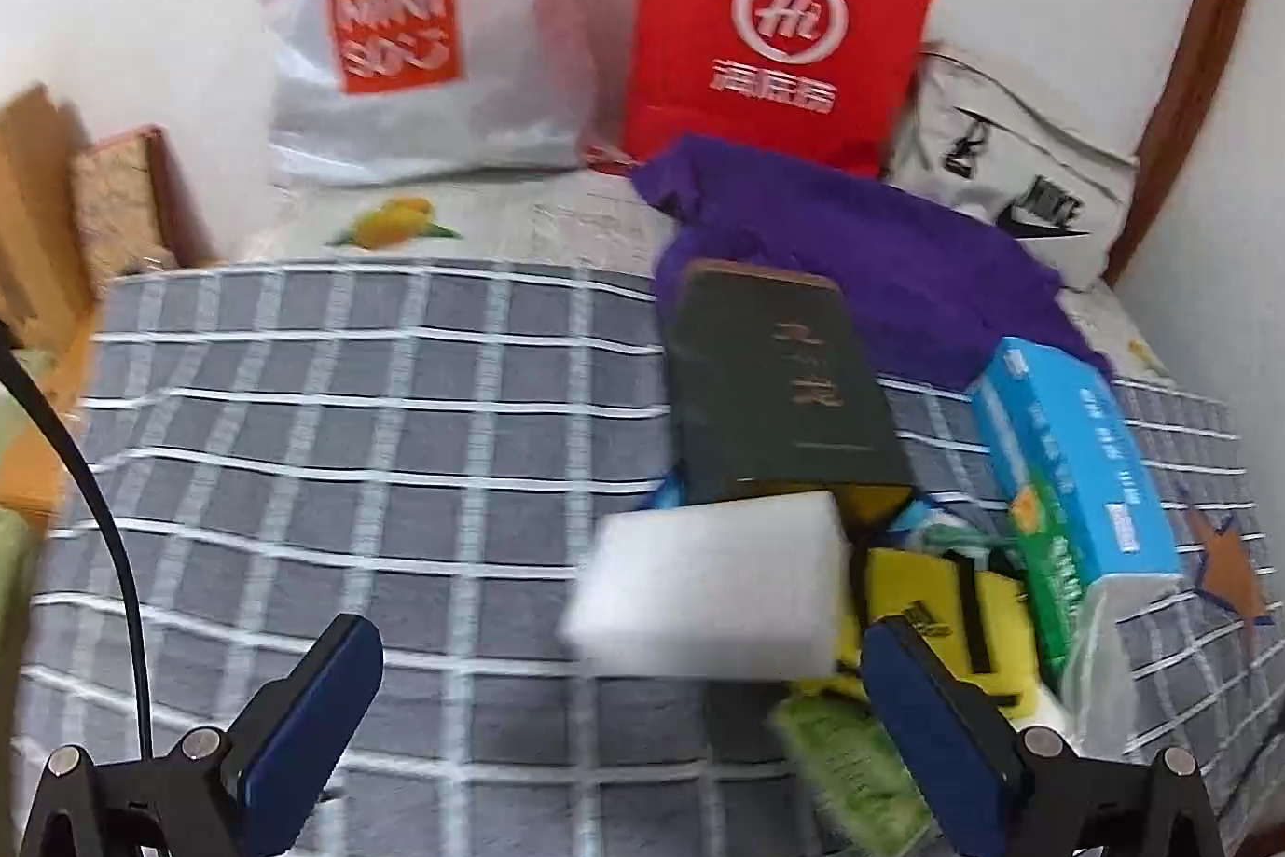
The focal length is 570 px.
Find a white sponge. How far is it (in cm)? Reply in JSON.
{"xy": [717, 589], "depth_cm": 15.9}
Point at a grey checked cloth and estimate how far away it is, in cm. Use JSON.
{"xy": [411, 446], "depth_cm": 24.0}
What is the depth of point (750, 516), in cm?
17.0
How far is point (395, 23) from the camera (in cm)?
25.4
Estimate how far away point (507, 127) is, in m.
0.346
